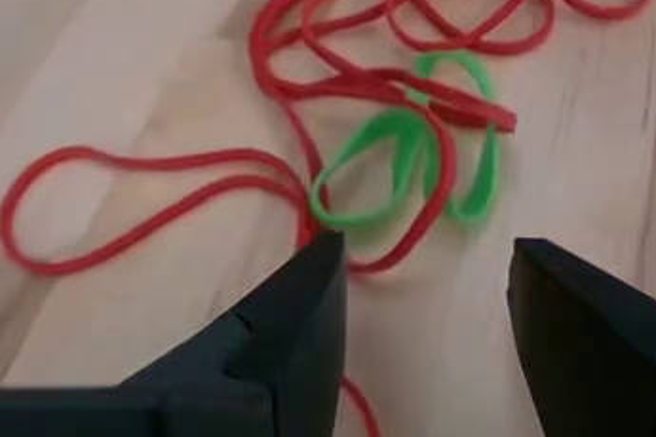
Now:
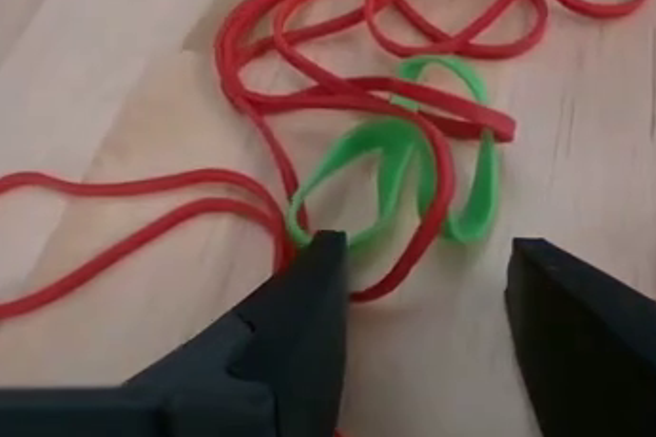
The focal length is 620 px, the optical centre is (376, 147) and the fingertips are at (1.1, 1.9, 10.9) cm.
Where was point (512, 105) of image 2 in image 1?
[516, 98]
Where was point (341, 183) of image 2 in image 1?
[359, 165]
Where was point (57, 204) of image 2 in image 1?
[106, 175]
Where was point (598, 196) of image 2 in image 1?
[589, 183]
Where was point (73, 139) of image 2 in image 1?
[119, 117]
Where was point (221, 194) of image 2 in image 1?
[251, 172]
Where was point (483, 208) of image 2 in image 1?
[485, 192]
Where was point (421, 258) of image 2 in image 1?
[425, 236]
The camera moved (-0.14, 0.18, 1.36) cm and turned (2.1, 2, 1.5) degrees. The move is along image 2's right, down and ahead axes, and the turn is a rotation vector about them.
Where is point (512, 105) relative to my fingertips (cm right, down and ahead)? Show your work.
Match in image 1: (516, 98)
Lens distortion: small
Corrected for the turn = (516, 98) rotated by (-2.1, -2, -1.5) degrees = (492, 118)
Shift in x = 492 - 512 = -20 px
Pixels from centre = 492 - 376 = 116 px
Depth = (focal length * move right - pixels from centre * move ahead) / shift = (620 * (-0.14) - 116 * 1.36) / (-20) = (-86.8 - 157.76) / (-20) = -244.56 / (-20) = 12.2 cm
Right of the camera = (x - centre x) * depth / focal length = (512 - 376) * 12.2 / 620 = 2.7 cm
Down from the camera = (y - centre y) * depth / focal length = (105 - 147) * 12.2 / 620 = -0.8 cm
Offset = (right, down, depth) - fingertips = (2.7, -0.8, 12.2) - (1.1, 1.9, 10.9) = (1.6, -2.7, 1.3) cm
Would the fingertips close on that exact spot? no
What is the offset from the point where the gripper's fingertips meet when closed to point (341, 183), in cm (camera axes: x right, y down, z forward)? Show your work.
Match in image 1: (359, 165)
Lens distortion: small
Corrected for the turn = (359, 165) rotated by (-2.1, -2, -1.5) degrees = (338, 189)
Shift in y = 189 - 183 = 6 px, too small to triangulate
Depth by eye ~ 12.7 cm
Right of the camera = (x - centre x) * depth / focal length = (341 - 376) * 12.7 / 620 = -0.7 cm
Down from the camera = (y - centre y) * depth / focal length = (183 - 147) * 12.7 / 620 = 0.7 cm
Offset = (right, down, depth) - fingertips = (-0.7, 0.7, 12.7) - (1.1, 1.9, 10.9) = (-1.8, -1.2, 1.8) cm
Would the fingertips close on that exact spot? no
